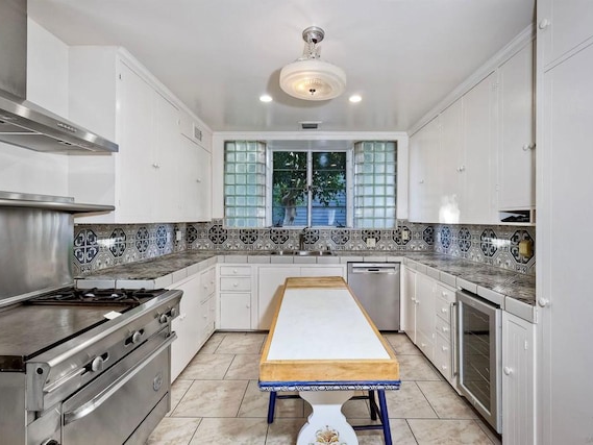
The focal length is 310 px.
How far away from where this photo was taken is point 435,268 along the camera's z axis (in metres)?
2.72

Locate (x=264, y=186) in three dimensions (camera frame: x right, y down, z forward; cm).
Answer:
(-43, -49, 421)

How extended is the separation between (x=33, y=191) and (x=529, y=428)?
117 inches

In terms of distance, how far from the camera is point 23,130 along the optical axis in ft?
4.81

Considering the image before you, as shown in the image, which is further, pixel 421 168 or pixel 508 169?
pixel 421 168

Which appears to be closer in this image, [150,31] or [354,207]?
[150,31]

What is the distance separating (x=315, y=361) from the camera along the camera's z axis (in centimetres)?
110

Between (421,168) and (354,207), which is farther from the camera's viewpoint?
(354,207)

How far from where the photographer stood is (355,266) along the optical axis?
11.7 ft

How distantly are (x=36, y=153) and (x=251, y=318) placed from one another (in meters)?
2.55

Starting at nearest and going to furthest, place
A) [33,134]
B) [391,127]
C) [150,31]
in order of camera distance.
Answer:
[33,134] → [150,31] → [391,127]

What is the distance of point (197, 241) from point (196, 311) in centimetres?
141

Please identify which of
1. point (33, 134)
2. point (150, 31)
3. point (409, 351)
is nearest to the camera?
point (33, 134)

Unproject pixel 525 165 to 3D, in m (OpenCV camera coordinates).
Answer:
(1.37, -0.34, 1.83)

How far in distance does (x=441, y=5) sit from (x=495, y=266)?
6.98 feet

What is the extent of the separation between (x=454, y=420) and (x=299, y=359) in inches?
64.5

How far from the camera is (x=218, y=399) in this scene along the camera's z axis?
7.75ft

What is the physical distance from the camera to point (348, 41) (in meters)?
1.93

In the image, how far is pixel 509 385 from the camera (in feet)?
5.52

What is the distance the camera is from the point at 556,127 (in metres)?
1.38

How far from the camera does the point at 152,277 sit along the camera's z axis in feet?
7.23

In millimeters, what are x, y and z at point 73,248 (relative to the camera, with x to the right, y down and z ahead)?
(-1515, 178, 2164)

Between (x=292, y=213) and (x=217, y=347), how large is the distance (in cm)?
195
